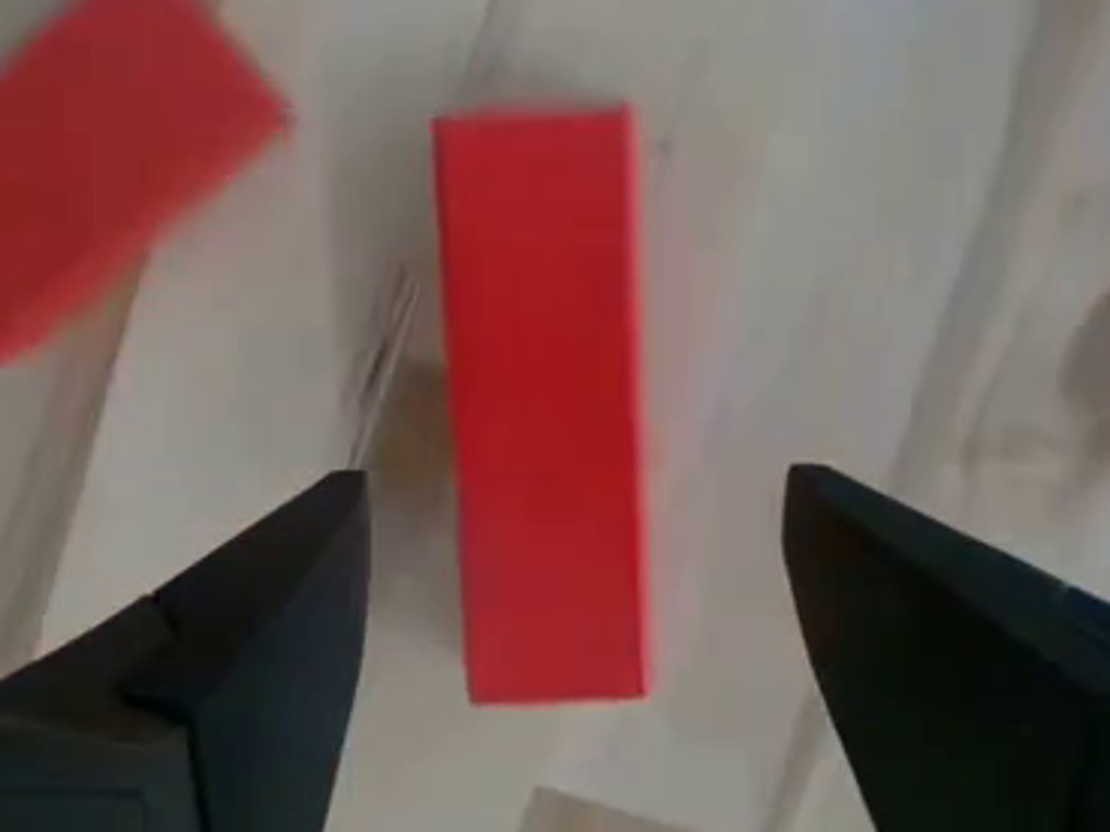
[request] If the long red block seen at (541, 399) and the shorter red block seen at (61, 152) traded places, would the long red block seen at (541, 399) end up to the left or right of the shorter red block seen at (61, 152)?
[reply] left
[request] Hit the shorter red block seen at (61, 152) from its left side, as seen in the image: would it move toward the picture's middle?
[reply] yes
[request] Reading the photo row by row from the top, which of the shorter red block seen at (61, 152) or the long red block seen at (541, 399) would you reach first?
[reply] the shorter red block
